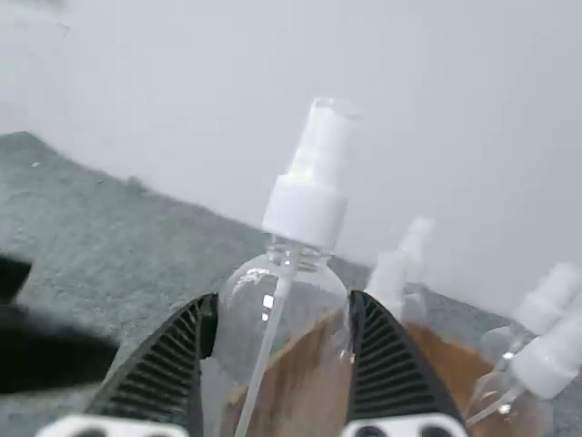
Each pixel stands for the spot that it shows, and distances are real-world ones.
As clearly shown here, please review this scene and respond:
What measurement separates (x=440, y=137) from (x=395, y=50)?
98mm

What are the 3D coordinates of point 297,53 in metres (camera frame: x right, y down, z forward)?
(-0.001, -0.180, 0.446)

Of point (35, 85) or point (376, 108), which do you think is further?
point (35, 85)

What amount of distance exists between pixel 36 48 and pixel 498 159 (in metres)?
0.629

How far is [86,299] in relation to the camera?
1.181ft

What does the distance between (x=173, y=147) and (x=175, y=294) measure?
242mm

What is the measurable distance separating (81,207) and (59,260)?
4.88 inches

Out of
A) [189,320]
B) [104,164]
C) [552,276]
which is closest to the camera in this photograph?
[189,320]

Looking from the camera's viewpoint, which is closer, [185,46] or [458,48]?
[458,48]

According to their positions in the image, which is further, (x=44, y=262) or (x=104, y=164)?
(x=104, y=164)

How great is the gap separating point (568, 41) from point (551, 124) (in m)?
0.071

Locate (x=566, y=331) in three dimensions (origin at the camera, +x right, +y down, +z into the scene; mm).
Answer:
(122, 51, 188)

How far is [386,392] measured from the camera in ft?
0.287

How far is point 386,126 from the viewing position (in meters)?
0.436

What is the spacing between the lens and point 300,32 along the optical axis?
437mm

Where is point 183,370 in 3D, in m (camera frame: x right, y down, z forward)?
(-0.026, 0.033, 0.091)

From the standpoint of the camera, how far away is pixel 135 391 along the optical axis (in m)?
0.082

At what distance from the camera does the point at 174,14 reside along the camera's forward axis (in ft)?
1.593

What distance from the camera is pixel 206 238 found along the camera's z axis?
0.487m

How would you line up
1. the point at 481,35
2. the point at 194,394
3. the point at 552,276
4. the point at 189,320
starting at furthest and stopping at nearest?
the point at 481,35
the point at 552,276
the point at 189,320
the point at 194,394

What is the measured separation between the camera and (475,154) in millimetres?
412

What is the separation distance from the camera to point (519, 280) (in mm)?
435

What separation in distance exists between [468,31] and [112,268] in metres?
0.405
